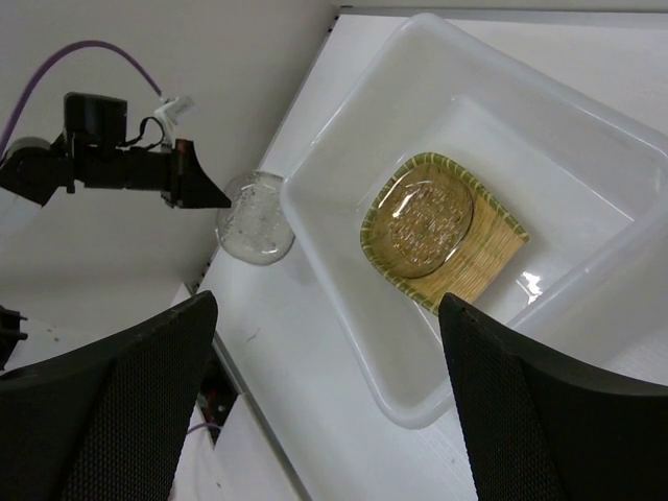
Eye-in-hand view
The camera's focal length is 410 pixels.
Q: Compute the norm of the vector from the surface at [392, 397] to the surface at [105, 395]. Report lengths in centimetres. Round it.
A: ~33cm
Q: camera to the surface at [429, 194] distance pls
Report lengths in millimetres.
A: That's 531mm.
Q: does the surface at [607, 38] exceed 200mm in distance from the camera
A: Yes.
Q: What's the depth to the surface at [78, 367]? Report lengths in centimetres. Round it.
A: Roughly 8cm.
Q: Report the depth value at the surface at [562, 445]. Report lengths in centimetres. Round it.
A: Looks like 6cm.
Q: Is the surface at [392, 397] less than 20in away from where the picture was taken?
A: Yes.
